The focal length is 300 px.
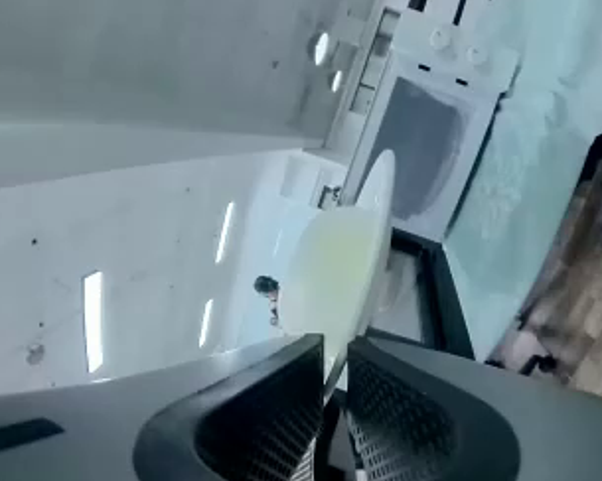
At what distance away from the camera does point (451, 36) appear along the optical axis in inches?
16.54

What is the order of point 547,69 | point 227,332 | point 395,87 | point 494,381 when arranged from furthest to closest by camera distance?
point 227,332 > point 395,87 > point 547,69 > point 494,381

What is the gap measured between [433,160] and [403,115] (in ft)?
0.38

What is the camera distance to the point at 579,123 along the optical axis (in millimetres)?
315

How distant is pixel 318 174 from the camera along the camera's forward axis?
5379 mm

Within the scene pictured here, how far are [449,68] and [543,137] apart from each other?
0.23m

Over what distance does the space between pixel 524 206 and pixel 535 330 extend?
1.17 m

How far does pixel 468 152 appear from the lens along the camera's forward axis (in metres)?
0.53

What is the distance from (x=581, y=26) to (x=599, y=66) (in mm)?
69

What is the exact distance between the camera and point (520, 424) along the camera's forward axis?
50mm

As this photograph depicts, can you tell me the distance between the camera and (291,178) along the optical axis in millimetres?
5472

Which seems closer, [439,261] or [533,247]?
[533,247]

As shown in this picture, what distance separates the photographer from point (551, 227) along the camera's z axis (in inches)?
14.75

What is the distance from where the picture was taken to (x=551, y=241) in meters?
0.38

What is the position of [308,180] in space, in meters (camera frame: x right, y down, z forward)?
(0.132, -1.102, 5.429)

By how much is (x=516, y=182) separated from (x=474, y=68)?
24.3 centimetres

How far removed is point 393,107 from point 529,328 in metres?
1.32

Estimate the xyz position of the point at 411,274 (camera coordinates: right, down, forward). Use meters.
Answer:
(0.204, 0.068, 0.535)

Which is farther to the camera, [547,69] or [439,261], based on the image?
[439,261]

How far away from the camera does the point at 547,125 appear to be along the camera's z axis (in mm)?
329

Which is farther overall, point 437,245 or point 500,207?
point 437,245

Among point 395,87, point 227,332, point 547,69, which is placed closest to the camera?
point 547,69

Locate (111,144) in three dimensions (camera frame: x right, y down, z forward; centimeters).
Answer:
(-101.0, -46.7, 141.8)
